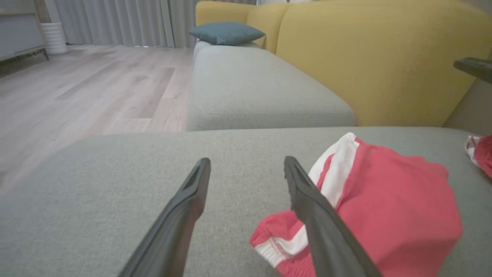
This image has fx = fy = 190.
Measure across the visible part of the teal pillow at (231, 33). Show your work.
Physical size ≈ 62.7 cm
Opposite edges: (190, 31), (264, 35)
Apparent size = √((264 − 190)² + (35 − 31)²) = 74 px
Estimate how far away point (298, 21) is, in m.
1.099
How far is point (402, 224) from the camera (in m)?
0.164
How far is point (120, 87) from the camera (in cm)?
150.5
